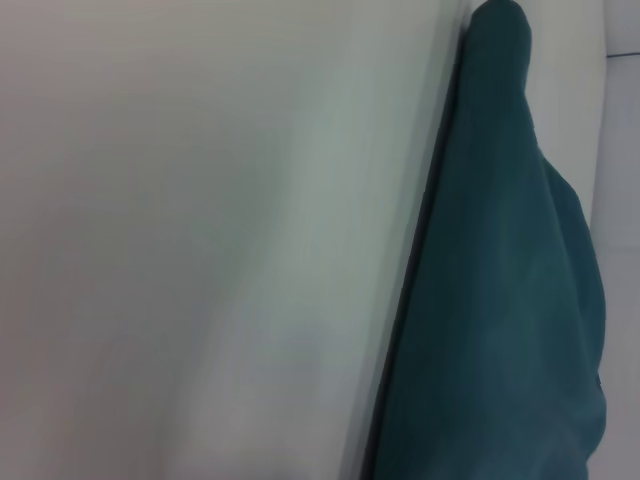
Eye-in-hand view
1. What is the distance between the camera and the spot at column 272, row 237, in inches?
The camera is separated from the spot at column 272, row 237 by 6.3 in.
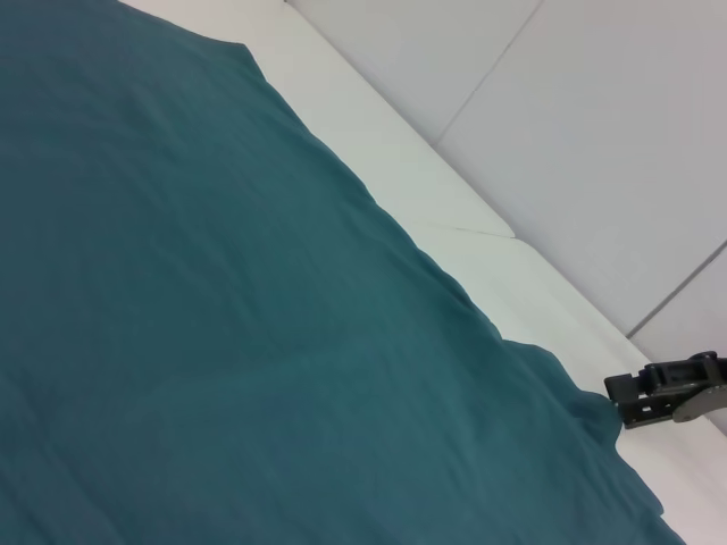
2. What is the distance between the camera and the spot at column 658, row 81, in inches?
The camera is separated from the spot at column 658, row 81 by 30.9 in.
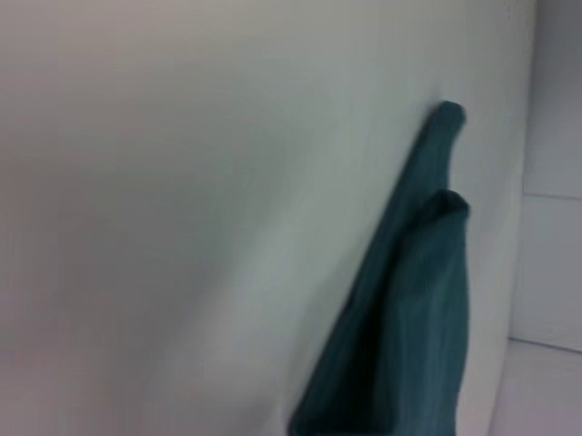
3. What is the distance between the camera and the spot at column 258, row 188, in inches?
The camera is separated from the spot at column 258, row 188 by 6.3 in.
